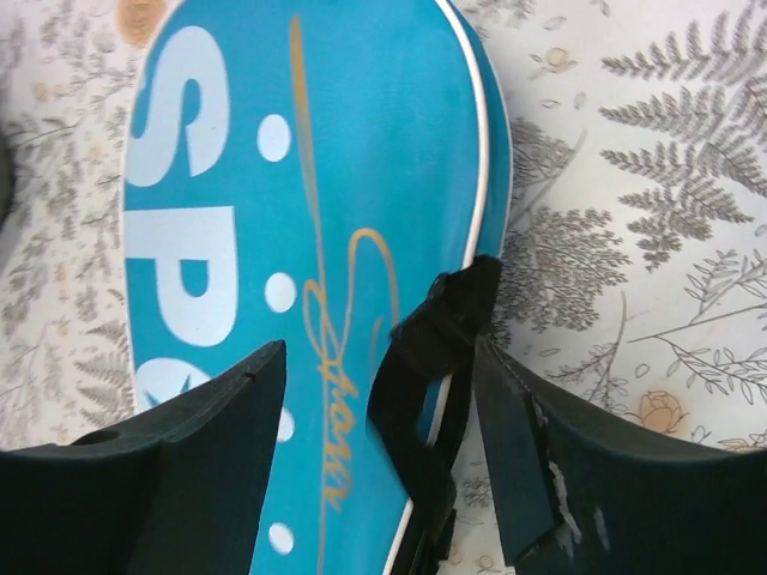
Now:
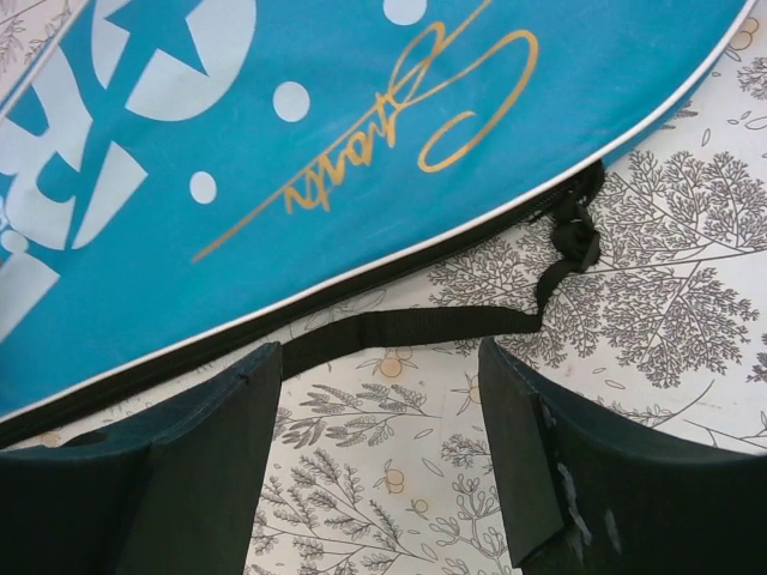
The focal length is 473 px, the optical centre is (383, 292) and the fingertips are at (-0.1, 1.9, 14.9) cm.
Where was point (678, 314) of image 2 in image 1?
[549, 259]
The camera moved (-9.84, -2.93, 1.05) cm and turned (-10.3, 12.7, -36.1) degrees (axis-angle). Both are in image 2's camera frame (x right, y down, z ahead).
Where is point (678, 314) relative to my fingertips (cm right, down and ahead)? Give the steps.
In image 1: (549, 259)
Lens distortion: small
Corrected for the turn = (549, 259) rotated by (10.3, -12.7, 36.1) degrees = (459, 251)
Shift in x = 459 - 678 = -219 px
Pixels from centre = 459 - 383 = 76 px
Depth = (focal length * move right - pixels from centre * move ahead) / shift = (473 * (-9.84) - 76 * 1.05) / (-219) = (-4654.32 - 79.8) / (-219) = -4734.12 / (-219) = 21.6 cm
Right of the camera ~ 13.7 cm
Down from the camera ~ 1.0 cm
From the fingertips = (right, down, depth) - fingertips = (13.7, 1.0, 21.6) - (-0.1, 1.9, 14.9) = (13.8, -0.9, 6.7) cm
Would the fingertips close on that exact spot? no
